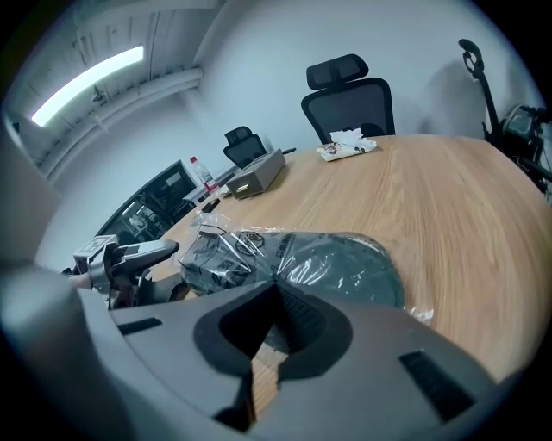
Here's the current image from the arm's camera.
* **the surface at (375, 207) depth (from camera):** 15.2 cm
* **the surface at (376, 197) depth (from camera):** 16.4 cm
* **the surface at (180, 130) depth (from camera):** 183.2 cm
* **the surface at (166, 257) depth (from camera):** 14.3 cm
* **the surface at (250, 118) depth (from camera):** 148.6 cm
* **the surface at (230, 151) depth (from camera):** 136.0 cm
